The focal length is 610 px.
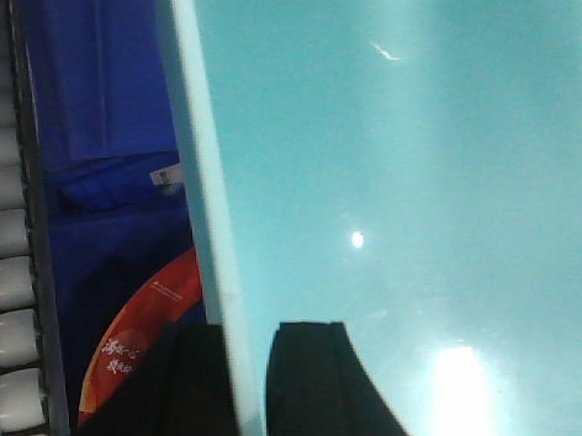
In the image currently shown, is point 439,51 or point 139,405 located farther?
point 439,51

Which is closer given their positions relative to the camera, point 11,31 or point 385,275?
point 385,275

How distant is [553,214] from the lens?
0.778ft

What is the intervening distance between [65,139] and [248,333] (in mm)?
301

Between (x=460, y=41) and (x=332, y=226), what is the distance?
3.57 inches

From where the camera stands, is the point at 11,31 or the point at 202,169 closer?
the point at 202,169

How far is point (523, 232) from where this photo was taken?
23.2 cm

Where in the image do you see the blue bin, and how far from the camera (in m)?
(429, 168), 0.225 m

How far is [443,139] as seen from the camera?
228 mm

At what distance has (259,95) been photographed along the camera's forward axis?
0.214 metres

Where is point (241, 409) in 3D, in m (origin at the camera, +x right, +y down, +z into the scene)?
(-0.007, 0.028, 0.091)

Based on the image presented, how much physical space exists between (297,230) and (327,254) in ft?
0.042

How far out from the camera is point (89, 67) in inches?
14.93

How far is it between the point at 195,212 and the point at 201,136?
0.86 inches

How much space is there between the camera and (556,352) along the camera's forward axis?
226 millimetres

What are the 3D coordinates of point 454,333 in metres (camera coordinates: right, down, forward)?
(0.055, 0.039, 0.215)

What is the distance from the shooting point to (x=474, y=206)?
22.7 cm

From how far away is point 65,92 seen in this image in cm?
39.7
